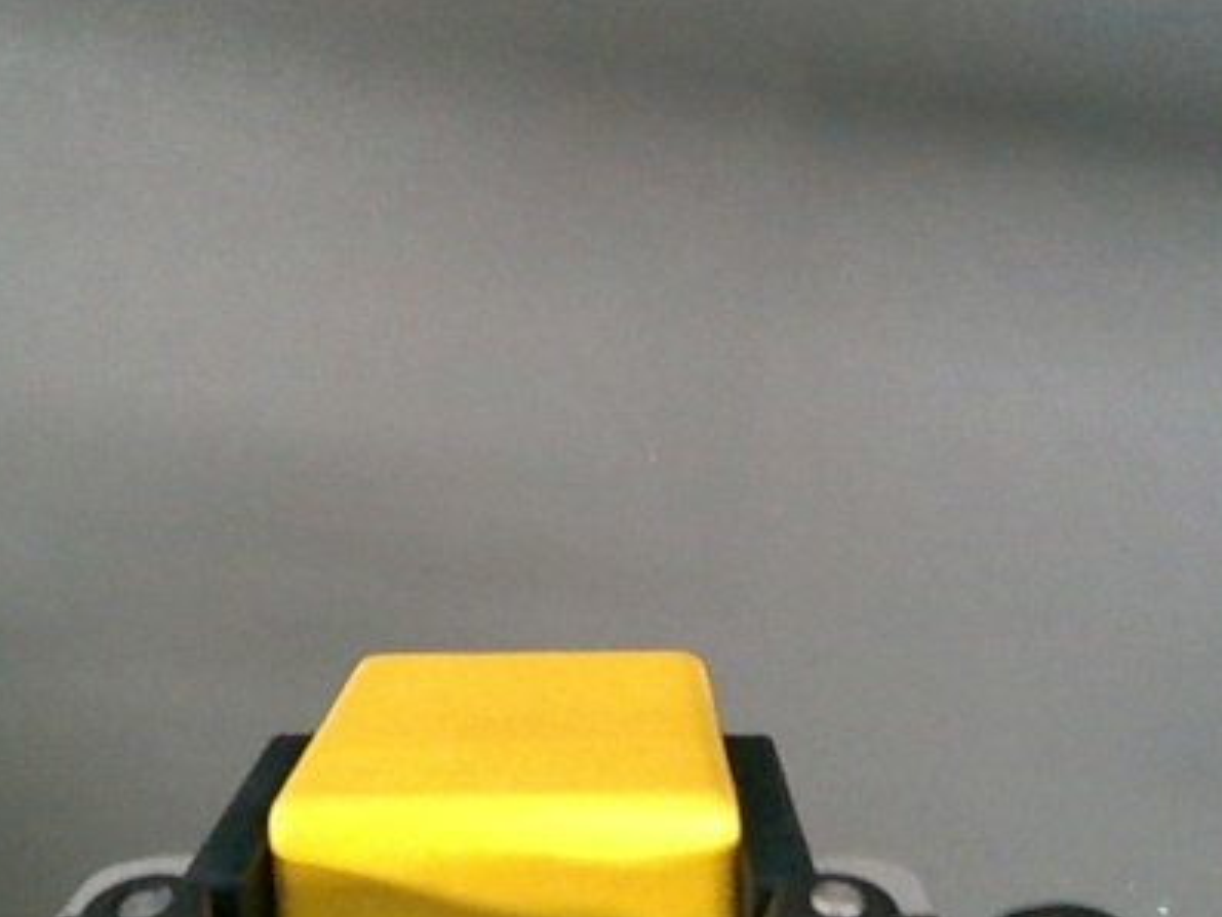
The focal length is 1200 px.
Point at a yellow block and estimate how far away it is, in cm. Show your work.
Position in the image: (500, 826)
Edges: (278, 889), (734, 889)
Apparent size = 734 - 278 = 456 px
Real size ~ 4.7 cm
Distance from the camera = focal length * real size / apparent size = 1200 * 4.7 / 456 = 12.4 cm
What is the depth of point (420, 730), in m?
0.140
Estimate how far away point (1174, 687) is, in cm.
49.8
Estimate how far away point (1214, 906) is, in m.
0.508
